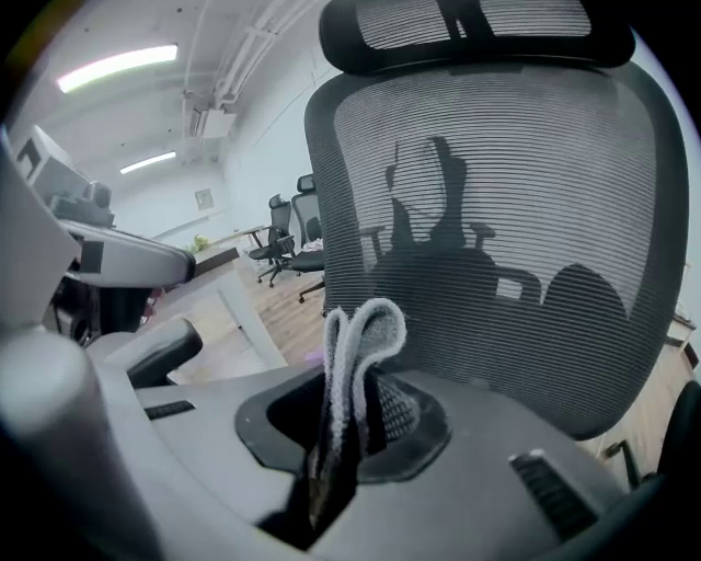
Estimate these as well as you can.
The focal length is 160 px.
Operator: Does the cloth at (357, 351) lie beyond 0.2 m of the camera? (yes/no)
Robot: no
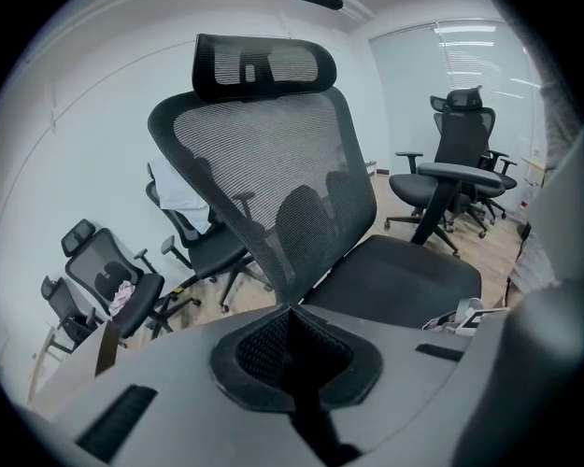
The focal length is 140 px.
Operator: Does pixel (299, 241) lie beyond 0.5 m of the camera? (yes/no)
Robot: no
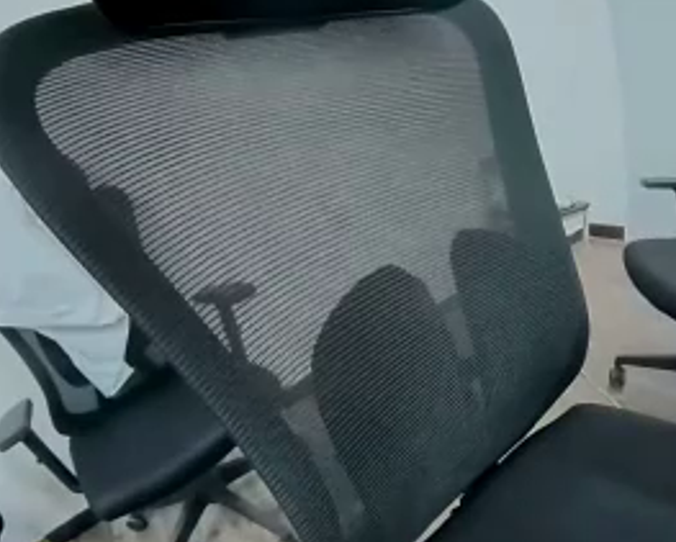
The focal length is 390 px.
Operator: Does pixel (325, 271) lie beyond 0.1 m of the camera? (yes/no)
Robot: yes
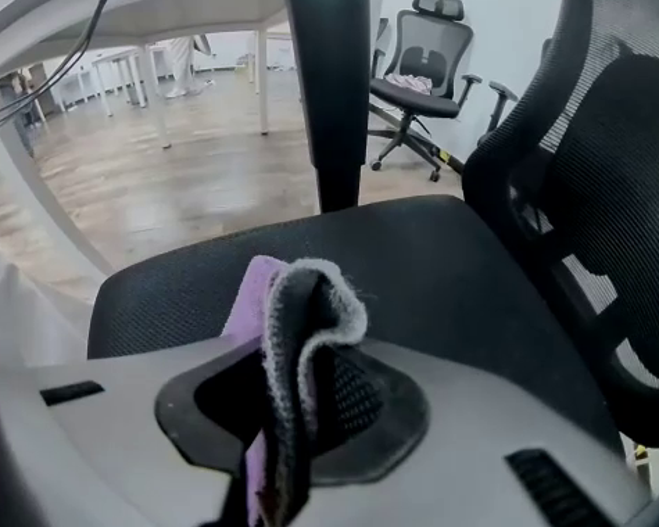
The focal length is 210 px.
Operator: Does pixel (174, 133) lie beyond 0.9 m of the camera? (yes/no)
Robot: yes
